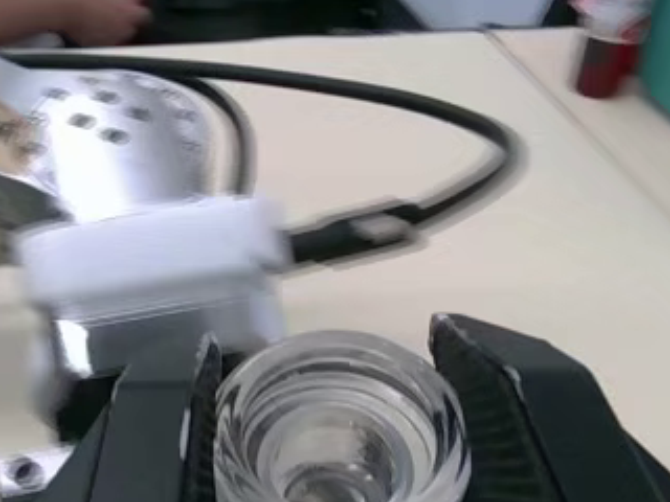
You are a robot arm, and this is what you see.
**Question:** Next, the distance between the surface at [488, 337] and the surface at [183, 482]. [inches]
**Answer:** Straight-line distance, the surface at [488, 337] to the surface at [183, 482]: 1.5 inches.

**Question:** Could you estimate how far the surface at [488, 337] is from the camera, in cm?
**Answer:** In this image, the depth of the surface at [488, 337] is roughly 8.9 centimeters.

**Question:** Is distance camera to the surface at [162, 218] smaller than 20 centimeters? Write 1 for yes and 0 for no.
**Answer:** 1

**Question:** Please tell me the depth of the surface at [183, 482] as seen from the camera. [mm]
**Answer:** The distance between the lens and the surface at [183, 482] is 65 millimeters.

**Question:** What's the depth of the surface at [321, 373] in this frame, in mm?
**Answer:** The camera is separated from the surface at [321, 373] by 96 millimeters.

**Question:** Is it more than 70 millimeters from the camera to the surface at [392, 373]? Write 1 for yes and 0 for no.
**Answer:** 1

